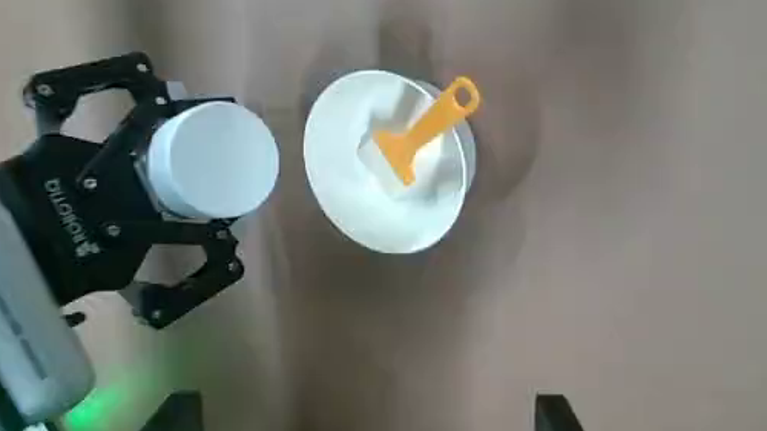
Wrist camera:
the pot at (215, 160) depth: 268 millimeters
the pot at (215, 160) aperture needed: 59 millimeters
